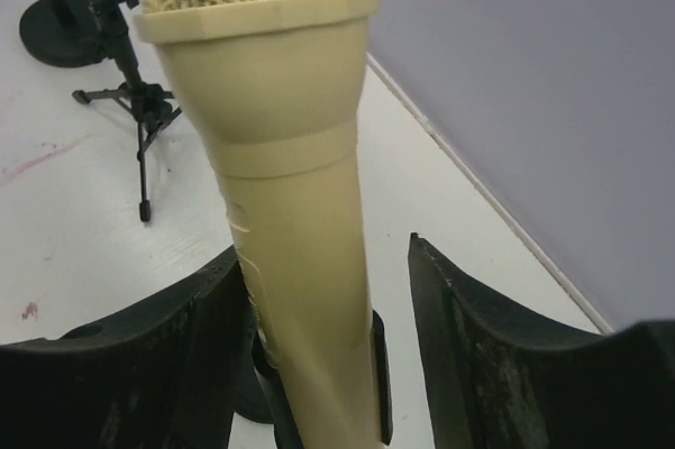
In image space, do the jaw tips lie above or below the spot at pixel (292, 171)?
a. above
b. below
b. below
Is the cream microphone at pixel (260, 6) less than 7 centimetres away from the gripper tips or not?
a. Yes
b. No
b. No
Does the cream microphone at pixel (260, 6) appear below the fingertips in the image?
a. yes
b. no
b. no
